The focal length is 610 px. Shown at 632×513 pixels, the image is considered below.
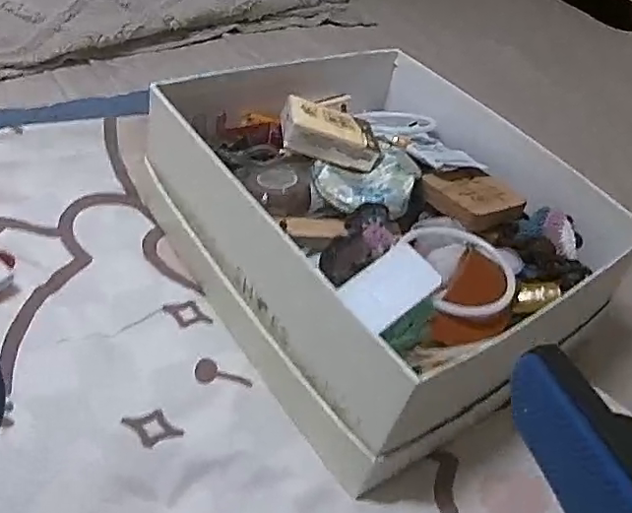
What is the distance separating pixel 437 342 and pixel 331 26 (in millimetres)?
671

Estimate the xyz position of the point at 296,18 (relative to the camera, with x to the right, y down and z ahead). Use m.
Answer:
(-0.025, -0.357, 0.860)

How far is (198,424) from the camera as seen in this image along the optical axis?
356 millimetres

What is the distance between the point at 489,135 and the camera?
507mm

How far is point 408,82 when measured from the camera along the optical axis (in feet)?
1.866

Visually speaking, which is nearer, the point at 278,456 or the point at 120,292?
the point at 278,456

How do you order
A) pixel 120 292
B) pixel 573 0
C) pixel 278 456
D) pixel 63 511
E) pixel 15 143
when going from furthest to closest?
1. pixel 573 0
2. pixel 15 143
3. pixel 120 292
4. pixel 278 456
5. pixel 63 511

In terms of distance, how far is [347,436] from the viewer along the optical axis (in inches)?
12.85

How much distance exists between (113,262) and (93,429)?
0.146 metres

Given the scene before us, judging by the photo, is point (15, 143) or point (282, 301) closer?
point (282, 301)

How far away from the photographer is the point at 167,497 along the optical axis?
1.034 ft

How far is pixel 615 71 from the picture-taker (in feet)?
3.059

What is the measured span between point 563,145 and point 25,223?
24.57 inches

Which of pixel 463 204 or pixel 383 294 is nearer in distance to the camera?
pixel 383 294

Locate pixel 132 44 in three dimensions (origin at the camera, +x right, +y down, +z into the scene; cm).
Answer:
(-23.6, -27.2, 72.2)

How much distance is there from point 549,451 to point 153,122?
41.1cm

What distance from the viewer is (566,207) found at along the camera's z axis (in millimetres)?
463

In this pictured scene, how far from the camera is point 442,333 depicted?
0.343 metres

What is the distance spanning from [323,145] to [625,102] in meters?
0.658

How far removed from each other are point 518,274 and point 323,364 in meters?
0.177

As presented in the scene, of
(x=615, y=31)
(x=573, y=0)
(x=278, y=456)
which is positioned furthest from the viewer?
(x=573, y=0)

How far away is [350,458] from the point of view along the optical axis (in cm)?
33.1

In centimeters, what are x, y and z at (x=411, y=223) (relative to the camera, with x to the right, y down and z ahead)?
(7.1, -2.4, 44.6)
